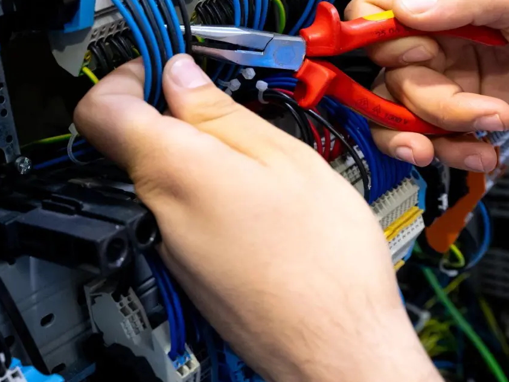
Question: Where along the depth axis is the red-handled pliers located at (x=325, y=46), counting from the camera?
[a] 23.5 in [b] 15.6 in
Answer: a

